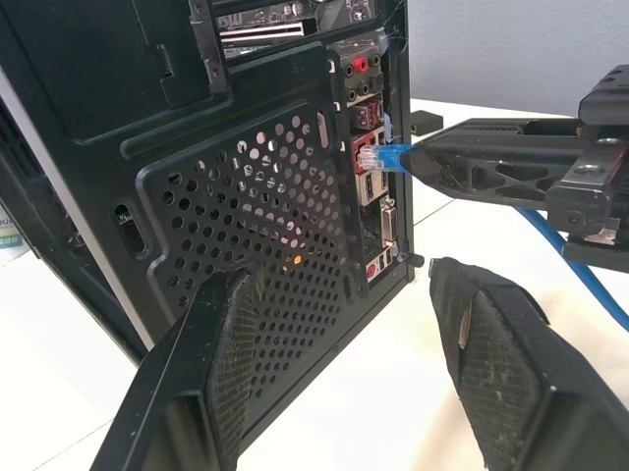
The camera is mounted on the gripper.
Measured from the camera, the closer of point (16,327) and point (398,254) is point (398,254).
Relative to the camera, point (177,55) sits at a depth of 12.9 cm.
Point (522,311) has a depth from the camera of 7.0 cm.
